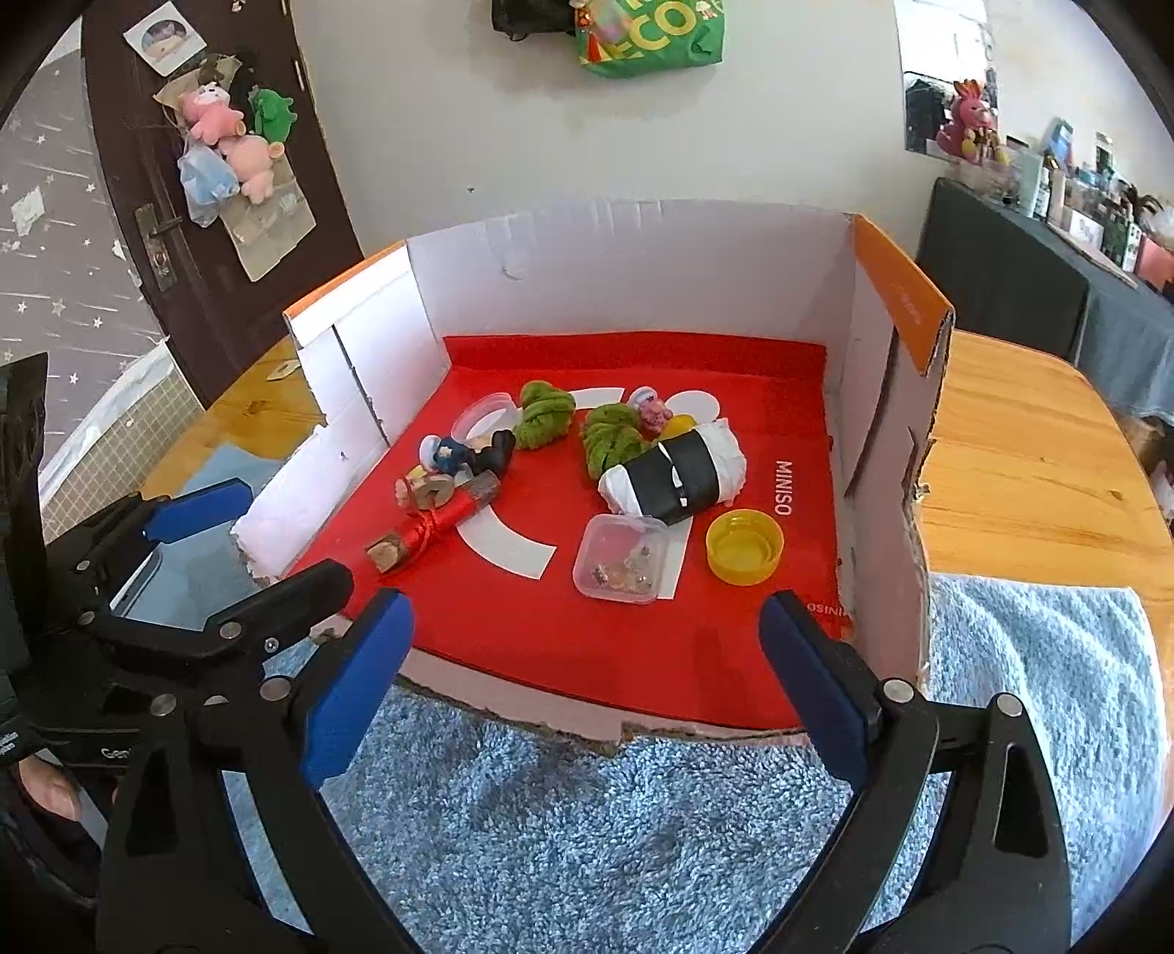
How long is the black-and-white roll at (679, 470)? (Unit: mm) Leave out the unit.
64

What's the 3D distance the black-and-white roll at (679, 470) to the yellow cap at (743, 545)? (Unit: mm) Leave out the unit.
42

Is the width of the black-and-white roll at (679, 470) above 20 mm?
yep

Looking at this photo, is the blue fluffy mat at (588, 823) or the yellow cap at (743, 545) farther from where the picture was taken?
yellow cap

